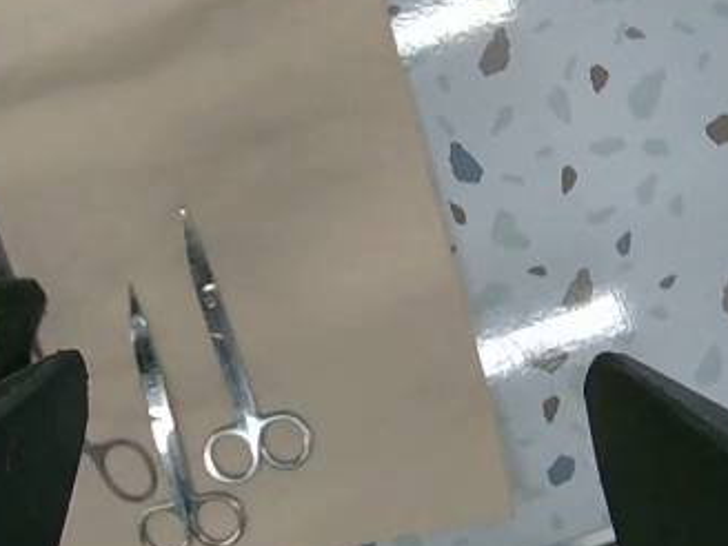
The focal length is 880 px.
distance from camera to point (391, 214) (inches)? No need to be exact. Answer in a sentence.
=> The estimated depth of point (391, 214) from the camera is 16 in.
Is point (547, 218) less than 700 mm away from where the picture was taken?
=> yes
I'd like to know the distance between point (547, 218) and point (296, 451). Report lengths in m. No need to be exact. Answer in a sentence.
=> The estimated distance from point (296, 451) to point (547, 218) is 0.16 m.
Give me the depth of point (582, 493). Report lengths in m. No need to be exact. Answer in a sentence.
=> Along the camera's viewing axis, point (582, 493) is 0.43 m out.
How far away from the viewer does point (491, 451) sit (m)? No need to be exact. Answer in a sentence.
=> In this image, the depth of point (491, 451) is roughly 0.42 m.
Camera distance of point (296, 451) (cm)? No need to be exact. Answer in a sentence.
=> Point (296, 451) is at a depth of 43 cm.
